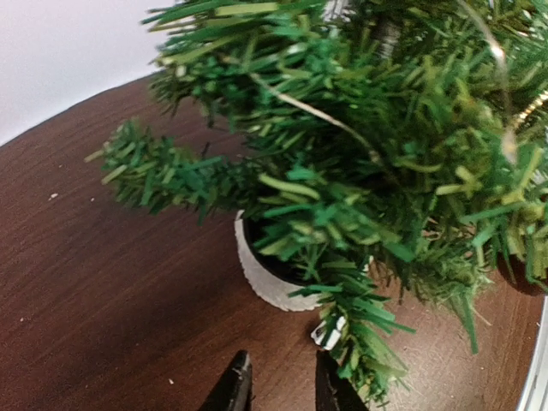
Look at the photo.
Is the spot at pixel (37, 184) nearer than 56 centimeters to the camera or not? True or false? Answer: True.
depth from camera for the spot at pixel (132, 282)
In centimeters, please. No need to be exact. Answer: Around 22 centimeters.
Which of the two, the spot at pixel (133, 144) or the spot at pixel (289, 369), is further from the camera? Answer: The spot at pixel (289, 369).
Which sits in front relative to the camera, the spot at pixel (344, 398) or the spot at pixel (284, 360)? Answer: The spot at pixel (344, 398).
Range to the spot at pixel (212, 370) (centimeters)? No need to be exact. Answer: Around 19 centimeters.
